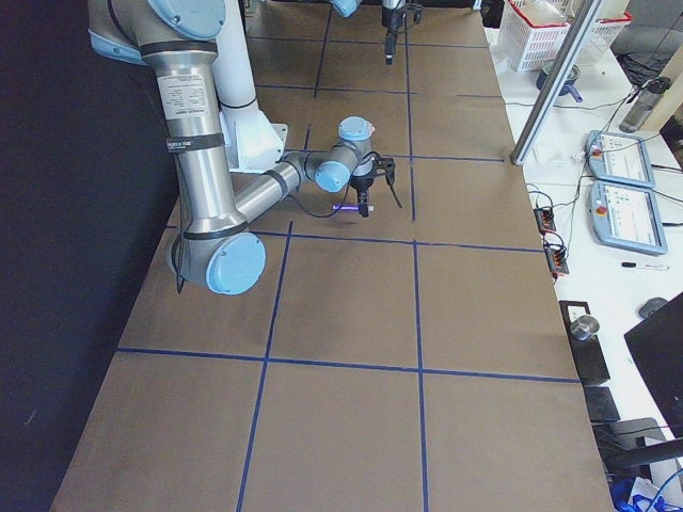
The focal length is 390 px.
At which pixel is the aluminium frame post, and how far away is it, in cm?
(554, 34), 179.5 cm
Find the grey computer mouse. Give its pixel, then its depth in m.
(652, 305), 1.179 m
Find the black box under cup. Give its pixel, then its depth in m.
(589, 356), 1.066 m
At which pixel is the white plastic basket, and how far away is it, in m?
(607, 22), 1.807 m
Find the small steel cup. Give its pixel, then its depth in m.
(584, 326), 1.085 m
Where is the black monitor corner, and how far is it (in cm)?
(656, 341), 90.3 cm
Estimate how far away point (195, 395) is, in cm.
97.2
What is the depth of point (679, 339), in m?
0.84
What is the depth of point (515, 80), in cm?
193.1
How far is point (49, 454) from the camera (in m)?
0.97
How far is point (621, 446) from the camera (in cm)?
98.5
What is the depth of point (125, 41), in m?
0.64
